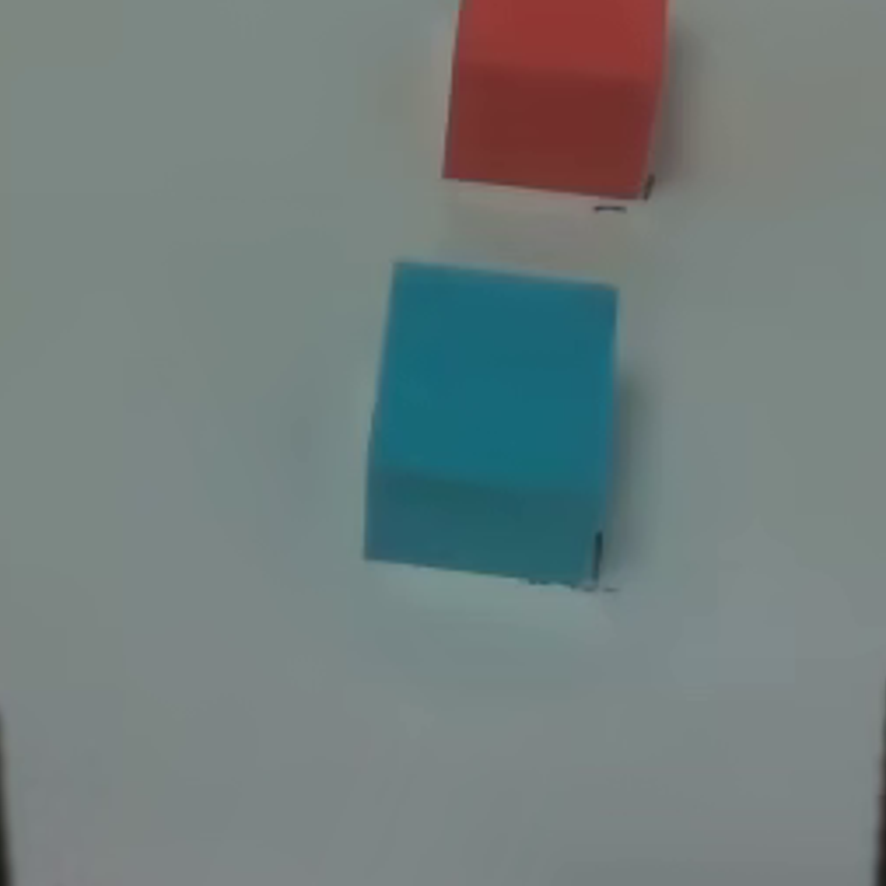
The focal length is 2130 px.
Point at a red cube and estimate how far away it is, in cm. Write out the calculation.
Position in the image: (562, 50)
Opposite edges: (455, 40), (668, 64)
Apparent size = sqrt((668 - 455)^2 + (64 - 40)^2) = 214 px
Actual size: about 4.1 cm
Depth = focal length * actual size / apparent size = 2130 * 4.1 / 214 = 40.8 cm
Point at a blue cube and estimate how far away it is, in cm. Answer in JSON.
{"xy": [492, 418], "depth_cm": 36.8}
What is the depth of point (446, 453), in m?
0.365
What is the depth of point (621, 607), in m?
0.391
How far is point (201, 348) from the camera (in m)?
0.419
